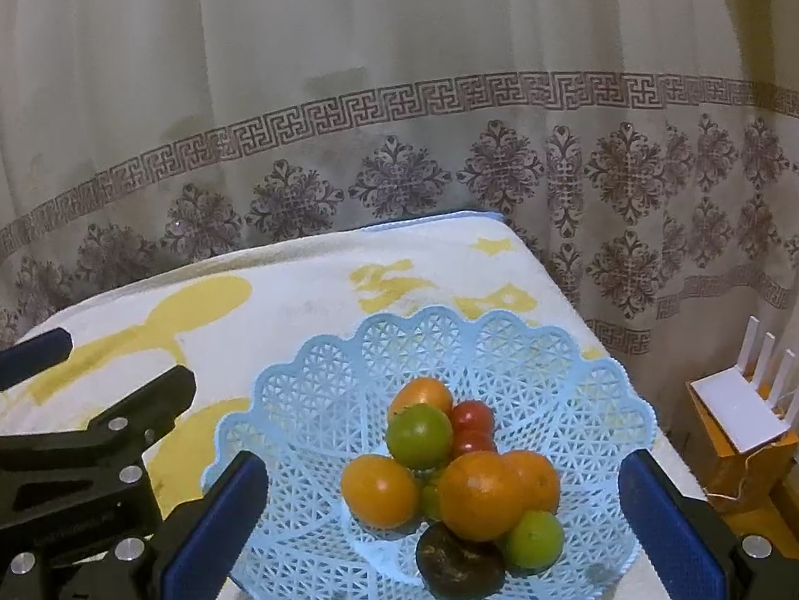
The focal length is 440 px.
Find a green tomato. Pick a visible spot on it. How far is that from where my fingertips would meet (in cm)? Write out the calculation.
Where the fingertips would meet: pixel (442, 453), depth: about 12.9 cm
Green tomato: pixel (417, 437), depth: about 21.1 cm
Forward = object depth - fingertip depth = 21.1 - 12.9 = 8.2 cm
Right of the fingertips: about -1.1 cm
Down from the fingertips: about 1.5 cm
Total distance = sqrt(forward^2 + right^2 + down^2) = sqrt(8.2^2 + (-1.1)^2 + 1.5^2) = 8.4 cm
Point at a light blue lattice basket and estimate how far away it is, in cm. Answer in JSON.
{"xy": [342, 585], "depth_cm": 17.5}
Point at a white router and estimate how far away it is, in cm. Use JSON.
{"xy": [751, 420], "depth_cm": 74.3}
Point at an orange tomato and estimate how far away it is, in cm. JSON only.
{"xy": [381, 495], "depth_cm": 19.6}
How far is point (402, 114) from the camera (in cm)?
55.0
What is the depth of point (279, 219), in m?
0.605
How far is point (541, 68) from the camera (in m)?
0.475
